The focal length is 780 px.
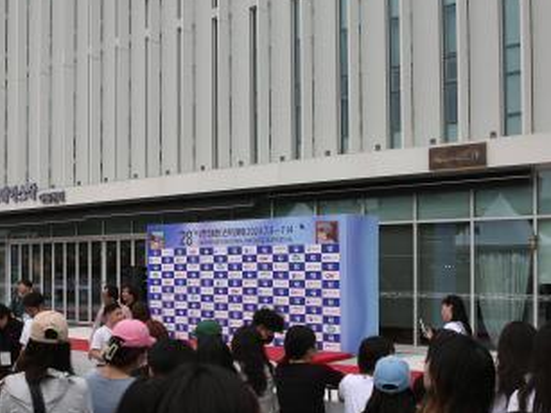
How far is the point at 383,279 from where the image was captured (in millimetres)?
17216

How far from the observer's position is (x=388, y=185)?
56.0 feet

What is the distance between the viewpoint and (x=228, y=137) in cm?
1981

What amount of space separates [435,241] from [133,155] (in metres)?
9.48

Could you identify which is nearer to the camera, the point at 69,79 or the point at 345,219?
the point at 345,219

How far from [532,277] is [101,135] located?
44.1 ft

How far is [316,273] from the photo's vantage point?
44.0ft

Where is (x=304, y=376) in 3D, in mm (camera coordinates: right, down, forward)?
(194, 1146, 5221)

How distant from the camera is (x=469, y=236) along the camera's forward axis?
628 inches

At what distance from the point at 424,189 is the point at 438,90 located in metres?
1.99

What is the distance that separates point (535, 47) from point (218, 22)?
821cm

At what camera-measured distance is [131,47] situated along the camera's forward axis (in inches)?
886

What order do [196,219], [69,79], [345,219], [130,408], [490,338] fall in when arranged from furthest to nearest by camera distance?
[69,79] > [196,219] > [490,338] > [345,219] > [130,408]

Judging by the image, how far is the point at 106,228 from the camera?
22.9 m

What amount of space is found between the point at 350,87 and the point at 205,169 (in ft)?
14.8

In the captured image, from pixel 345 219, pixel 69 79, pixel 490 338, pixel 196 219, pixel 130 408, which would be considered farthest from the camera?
pixel 69 79

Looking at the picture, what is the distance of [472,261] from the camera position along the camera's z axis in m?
15.9

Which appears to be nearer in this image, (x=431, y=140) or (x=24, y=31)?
(x=431, y=140)

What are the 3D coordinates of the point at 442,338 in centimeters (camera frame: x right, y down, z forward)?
(69, 55, 329)

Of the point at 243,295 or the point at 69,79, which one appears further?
the point at 69,79

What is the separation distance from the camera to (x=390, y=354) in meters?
5.04

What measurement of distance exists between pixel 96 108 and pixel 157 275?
344 inches

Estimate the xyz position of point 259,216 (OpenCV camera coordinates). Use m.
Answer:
(-0.41, 0.25, 19.23)
